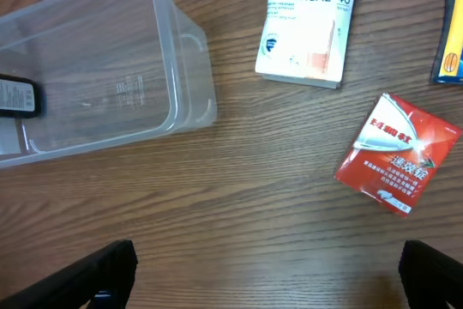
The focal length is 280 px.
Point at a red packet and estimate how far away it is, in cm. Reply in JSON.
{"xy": [406, 140], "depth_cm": 23.4}
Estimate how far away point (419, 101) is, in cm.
25.6
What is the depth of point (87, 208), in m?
0.370
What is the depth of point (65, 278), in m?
0.066
